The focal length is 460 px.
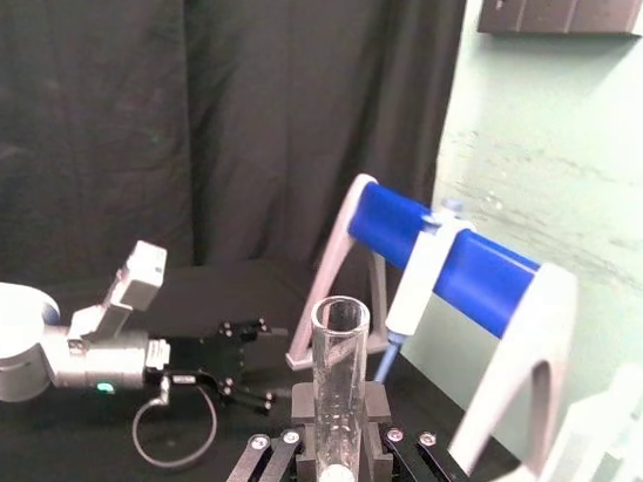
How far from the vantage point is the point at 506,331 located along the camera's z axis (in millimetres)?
388

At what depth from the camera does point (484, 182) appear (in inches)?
35.26

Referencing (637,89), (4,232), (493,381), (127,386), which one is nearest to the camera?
(493,381)

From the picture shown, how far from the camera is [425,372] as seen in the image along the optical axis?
1115 millimetres

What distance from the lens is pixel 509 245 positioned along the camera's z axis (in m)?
0.862

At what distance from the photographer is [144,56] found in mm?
700

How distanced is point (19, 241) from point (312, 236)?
0.533 m

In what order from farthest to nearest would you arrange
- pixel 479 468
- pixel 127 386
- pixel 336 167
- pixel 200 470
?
pixel 336 167 > pixel 479 468 > pixel 200 470 > pixel 127 386

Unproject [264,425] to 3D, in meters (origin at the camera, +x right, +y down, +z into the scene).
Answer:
(-0.067, 0.218, 0.537)

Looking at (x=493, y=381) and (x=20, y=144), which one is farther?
(x=20, y=144)

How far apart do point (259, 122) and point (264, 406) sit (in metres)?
0.543

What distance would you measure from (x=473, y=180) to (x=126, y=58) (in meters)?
0.653

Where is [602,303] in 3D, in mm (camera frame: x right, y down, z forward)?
(438, 98, 731)

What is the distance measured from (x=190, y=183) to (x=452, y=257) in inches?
20.76

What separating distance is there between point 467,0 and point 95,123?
2.209ft

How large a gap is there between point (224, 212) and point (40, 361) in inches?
20.03

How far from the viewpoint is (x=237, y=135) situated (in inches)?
32.70

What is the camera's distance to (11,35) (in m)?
0.620

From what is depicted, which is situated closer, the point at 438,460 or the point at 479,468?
the point at 438,460

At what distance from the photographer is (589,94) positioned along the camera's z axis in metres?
0.714

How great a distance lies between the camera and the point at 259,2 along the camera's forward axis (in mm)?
756

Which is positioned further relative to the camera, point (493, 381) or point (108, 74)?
point (108, 74)

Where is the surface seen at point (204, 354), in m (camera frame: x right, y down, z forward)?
(-0.120, 0.117, 0.465)
